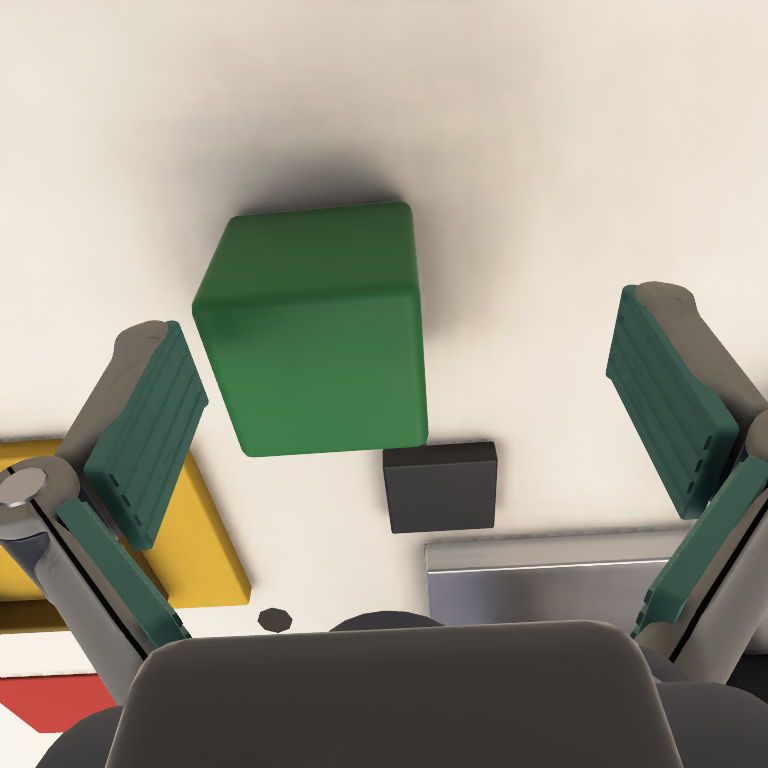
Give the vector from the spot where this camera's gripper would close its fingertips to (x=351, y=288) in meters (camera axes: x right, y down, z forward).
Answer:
(-0.012, -0.015, 0.012)

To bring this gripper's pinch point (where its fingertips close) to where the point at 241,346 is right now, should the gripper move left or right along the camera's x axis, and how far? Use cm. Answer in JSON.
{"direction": "left", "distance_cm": 4.2}

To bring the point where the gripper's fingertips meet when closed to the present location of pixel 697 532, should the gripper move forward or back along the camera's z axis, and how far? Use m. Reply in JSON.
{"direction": "back", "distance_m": 0.058}

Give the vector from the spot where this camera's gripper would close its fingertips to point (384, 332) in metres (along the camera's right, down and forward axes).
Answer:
(-0.004, -0.004, 0.018)

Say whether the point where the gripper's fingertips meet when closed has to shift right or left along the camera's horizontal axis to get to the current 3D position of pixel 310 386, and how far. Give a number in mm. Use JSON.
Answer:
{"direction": "left", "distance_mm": 24}

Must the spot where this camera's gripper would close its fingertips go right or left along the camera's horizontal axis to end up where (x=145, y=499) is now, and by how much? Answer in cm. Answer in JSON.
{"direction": "left", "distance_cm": 4.8}

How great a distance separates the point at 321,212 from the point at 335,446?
0.07m

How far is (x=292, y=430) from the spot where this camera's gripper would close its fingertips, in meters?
0.06

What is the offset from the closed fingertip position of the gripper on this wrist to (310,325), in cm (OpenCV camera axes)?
(-2.3, -0.6, 1.7)

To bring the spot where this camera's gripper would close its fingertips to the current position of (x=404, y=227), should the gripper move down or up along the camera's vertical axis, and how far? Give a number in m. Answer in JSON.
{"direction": "up", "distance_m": 0.036}

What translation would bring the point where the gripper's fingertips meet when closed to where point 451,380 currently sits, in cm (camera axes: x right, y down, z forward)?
(2.4, 0.8, 10.1)

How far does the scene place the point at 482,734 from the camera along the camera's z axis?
31mm

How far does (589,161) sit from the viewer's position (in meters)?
0.18

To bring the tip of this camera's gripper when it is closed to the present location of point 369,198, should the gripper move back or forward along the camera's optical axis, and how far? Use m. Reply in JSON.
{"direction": "forward", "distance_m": 0.051}

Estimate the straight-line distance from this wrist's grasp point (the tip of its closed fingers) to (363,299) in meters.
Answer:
0.02

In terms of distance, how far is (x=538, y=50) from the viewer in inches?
6.31

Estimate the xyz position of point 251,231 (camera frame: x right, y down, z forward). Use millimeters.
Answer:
(-40, -46, 178)

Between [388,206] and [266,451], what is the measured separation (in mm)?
85

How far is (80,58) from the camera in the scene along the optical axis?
0.16 meters

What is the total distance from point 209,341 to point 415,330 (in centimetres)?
5.5
